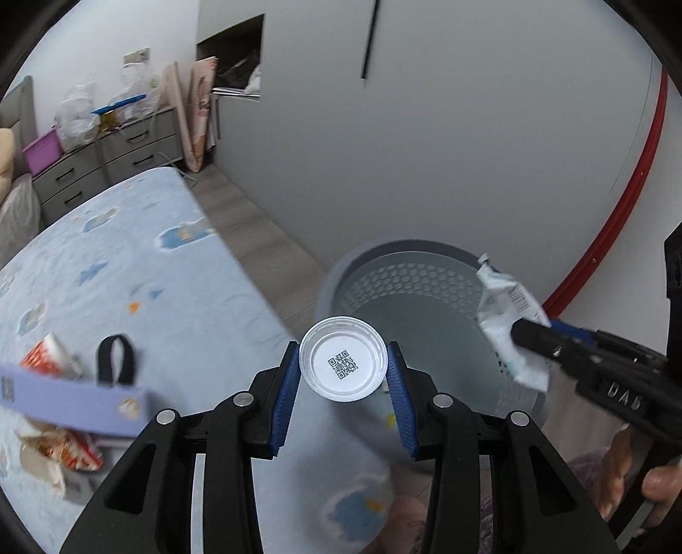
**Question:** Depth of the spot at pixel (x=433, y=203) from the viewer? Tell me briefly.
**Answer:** The camera is 47 cm from the spot at pixel (x=433, y=203).

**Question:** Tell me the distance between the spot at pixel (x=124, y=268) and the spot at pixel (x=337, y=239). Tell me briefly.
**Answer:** Around 61 cm, point to point.

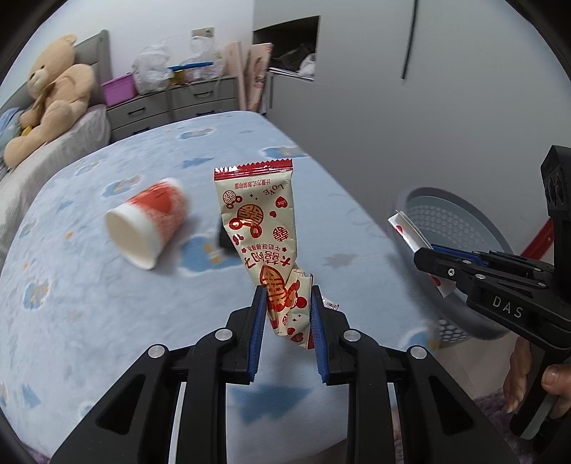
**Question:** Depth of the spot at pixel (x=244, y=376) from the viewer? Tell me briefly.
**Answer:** The camera is 6 cm from the spot at pixel (x=244, y=376).

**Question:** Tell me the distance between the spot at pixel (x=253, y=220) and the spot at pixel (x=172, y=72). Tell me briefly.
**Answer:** Around 148 cm, point to point.

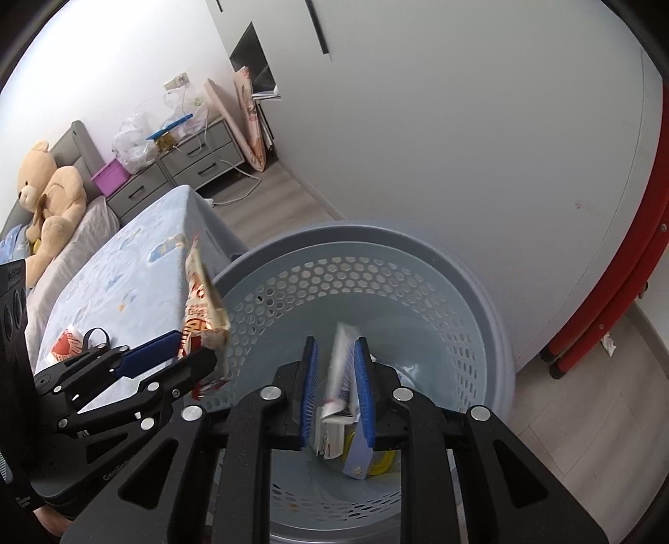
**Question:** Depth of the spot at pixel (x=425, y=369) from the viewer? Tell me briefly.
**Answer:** The camera is 26 cm from the spot at pixel (x=425, y=369).

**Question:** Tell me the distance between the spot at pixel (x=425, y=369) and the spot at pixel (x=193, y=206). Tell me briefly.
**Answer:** Around 53 cm, point to point.

